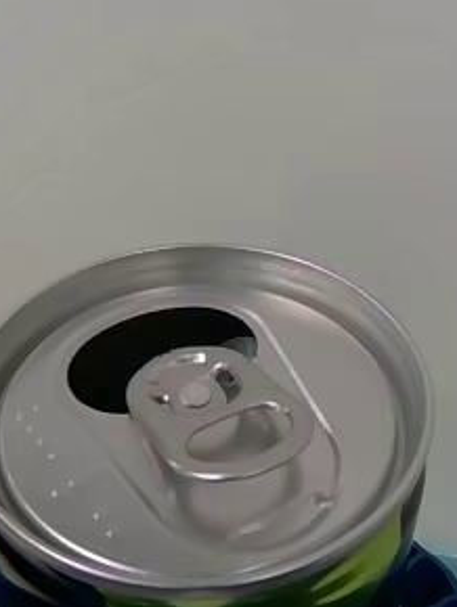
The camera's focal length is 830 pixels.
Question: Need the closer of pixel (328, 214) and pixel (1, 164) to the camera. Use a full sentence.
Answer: The nearer to the camera, of pixel (328, 214) and pixel (1, 164), is pixel (328, 214).

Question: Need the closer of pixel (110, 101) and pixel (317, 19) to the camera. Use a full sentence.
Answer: The nearer to the camera, of pixel (110, 101) and pixel (317, 19), is pixel (317, 19).

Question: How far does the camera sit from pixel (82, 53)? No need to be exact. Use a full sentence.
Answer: The image puts pixel (82, 53) at a depth of 29 centimeters.

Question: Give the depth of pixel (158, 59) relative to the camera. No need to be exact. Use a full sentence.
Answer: Pixel (158, 59) sits 27 centimeters from the camera.

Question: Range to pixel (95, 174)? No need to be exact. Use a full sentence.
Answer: As far as I can tell, pixel (95, 174) is 31 centimeters from the camera.

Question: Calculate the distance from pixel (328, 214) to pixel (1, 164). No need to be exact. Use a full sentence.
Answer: Measured point to point, pixel (328, 214) and pixel (1, 164) are 15 centimeters apart.

